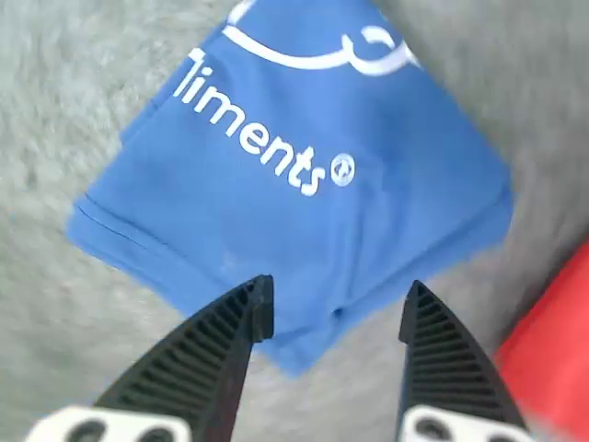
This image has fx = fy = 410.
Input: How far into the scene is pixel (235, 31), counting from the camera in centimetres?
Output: 19.5 centimeters
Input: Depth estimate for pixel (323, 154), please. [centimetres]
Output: 20.9 centimeters
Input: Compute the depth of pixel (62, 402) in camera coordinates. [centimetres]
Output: 26.0 centimeters
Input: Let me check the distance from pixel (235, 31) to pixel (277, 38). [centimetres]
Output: 2.0 centimeters
